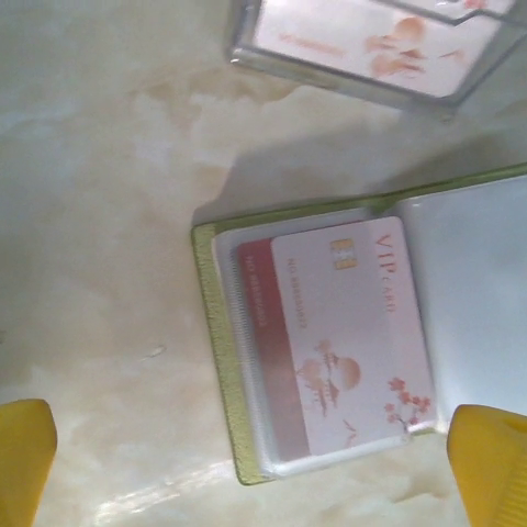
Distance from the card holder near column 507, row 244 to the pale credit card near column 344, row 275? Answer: 67 millimetres
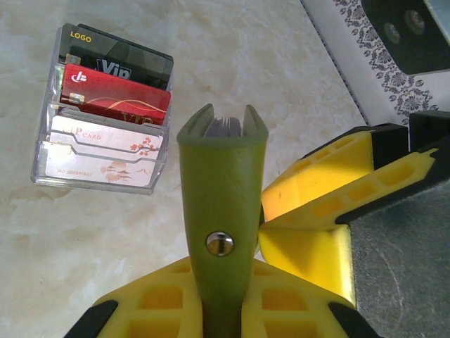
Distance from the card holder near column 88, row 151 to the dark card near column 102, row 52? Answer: 86 millimetres
